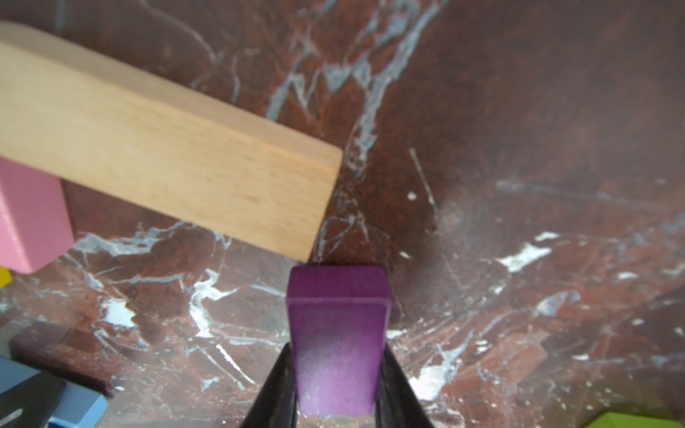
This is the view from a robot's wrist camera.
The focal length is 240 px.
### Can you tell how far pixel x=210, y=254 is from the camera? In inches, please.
3.2 inches or so.

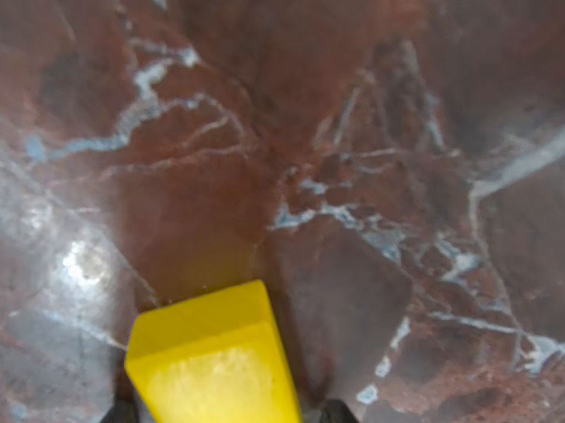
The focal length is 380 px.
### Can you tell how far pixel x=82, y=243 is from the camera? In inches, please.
2.7 inches or so.

